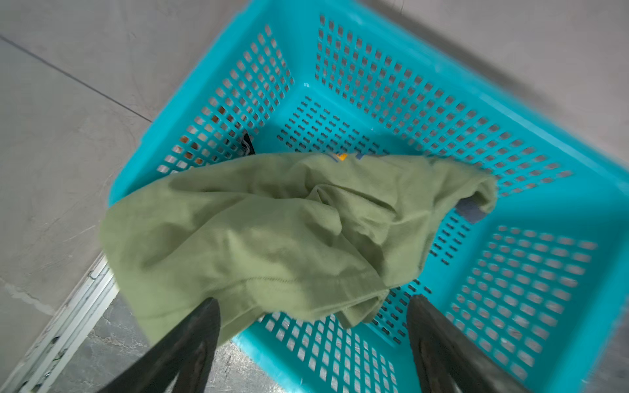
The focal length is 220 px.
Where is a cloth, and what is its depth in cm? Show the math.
Pixel: (295, 233)
Edge pixels: (109, 264), (439, 224)
Span in pixels = √((439 − 109)² + (264 − 224)²) = 332 px
Physical span ≈ 29.3 cm
Distance = focal length × physical span ÷ span in pixels = 220 × 29.3 ÷ 332 = 19.4 cm
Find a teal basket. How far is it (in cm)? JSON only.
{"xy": [315, 77], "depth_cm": 27.1}
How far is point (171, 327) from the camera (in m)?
0.142
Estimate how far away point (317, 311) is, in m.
0.162
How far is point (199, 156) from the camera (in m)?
0.224
